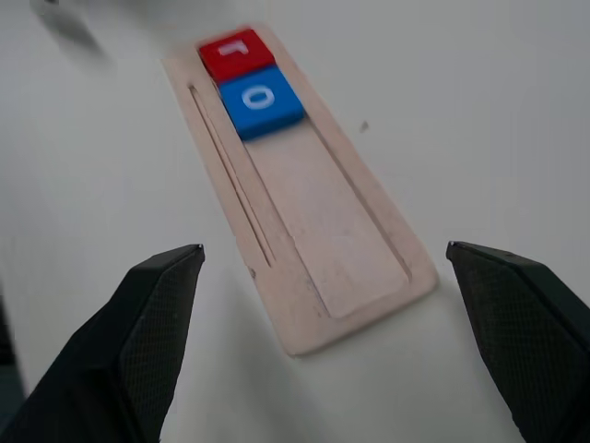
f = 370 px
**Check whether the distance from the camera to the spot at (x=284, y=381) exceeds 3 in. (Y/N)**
Y

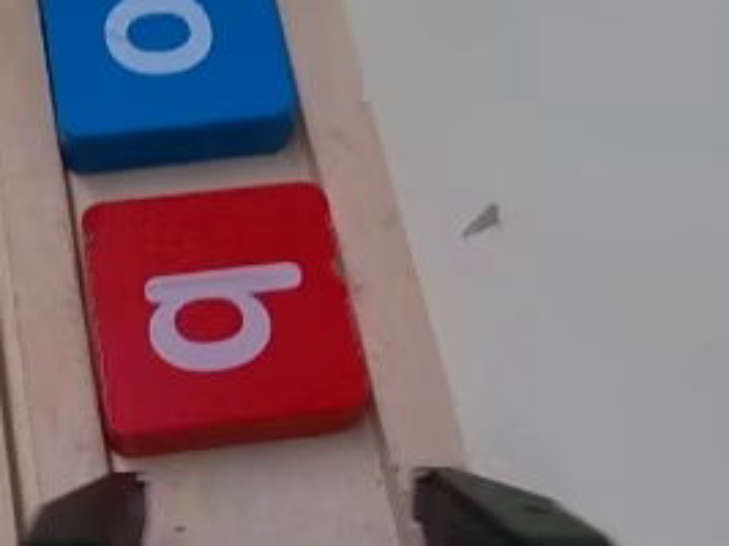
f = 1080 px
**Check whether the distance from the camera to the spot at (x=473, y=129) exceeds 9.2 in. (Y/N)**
N

